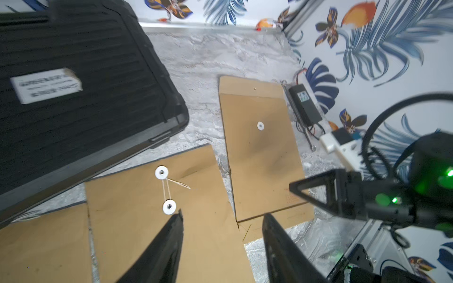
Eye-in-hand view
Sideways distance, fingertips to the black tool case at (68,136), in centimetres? left 20.7 cm
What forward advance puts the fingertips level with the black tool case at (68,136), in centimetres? about 12.6 cm
